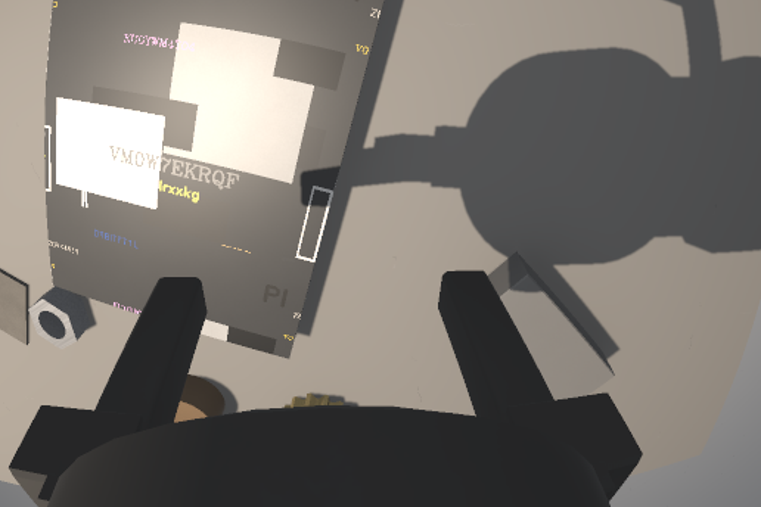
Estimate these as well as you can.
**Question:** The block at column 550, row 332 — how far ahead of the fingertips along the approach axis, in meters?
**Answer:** 0.043 meters in the pointing direction.

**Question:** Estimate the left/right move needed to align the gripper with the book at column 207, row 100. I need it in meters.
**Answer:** From here, 0.043 meters to the left.

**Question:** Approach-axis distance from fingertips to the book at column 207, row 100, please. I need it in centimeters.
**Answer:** That'd be 6.9 centimeters.

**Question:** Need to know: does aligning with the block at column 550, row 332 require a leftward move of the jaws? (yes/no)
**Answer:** No

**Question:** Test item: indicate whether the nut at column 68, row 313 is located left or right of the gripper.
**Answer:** From what I can see, left.

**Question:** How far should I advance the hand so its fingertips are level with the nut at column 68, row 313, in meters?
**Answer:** I'd say 0.082 meters.

